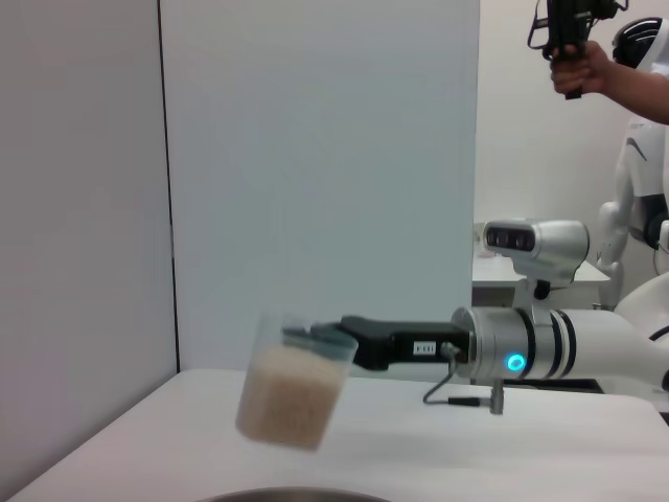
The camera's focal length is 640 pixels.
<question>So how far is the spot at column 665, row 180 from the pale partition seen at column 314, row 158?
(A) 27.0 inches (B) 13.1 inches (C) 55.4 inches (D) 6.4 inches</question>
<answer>(C)</answer>
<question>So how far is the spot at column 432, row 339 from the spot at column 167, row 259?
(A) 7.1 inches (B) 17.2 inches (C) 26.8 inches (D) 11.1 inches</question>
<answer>(B)</answer>
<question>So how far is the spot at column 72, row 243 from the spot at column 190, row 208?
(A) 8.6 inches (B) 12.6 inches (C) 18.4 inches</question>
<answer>(A)</answer>
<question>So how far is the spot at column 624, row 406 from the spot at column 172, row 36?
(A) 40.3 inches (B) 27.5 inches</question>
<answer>(B)</answer>
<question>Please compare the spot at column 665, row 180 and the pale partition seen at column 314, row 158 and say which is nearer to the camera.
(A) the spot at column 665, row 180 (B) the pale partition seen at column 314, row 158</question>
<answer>(B)</answer>
